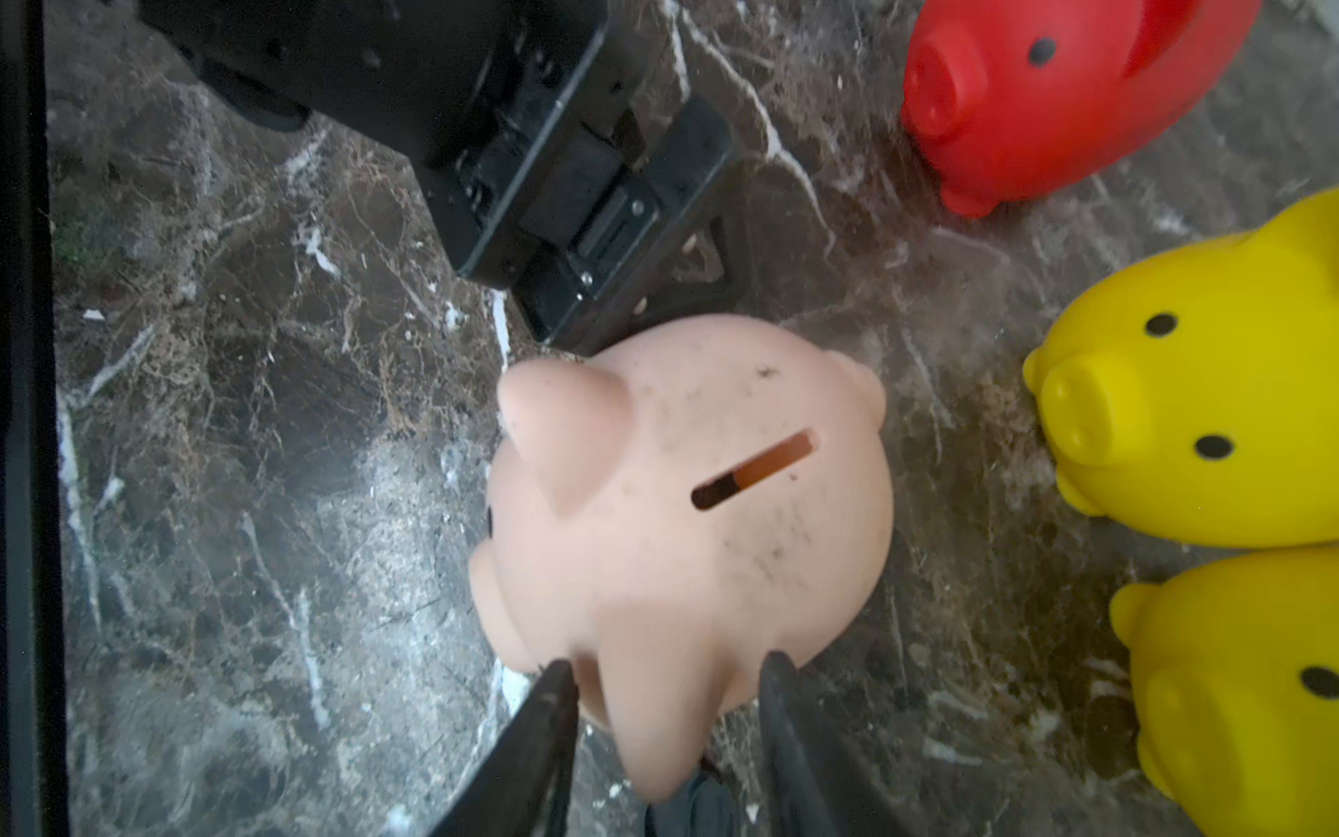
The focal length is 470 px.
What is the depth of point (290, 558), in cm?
18.3
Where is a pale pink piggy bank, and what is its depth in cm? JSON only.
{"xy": [690, 486], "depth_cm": 10.3}
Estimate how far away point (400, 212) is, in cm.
22.1
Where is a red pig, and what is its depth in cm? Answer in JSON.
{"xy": [1043, 85], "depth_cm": 16.7}
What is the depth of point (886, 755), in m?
0.179
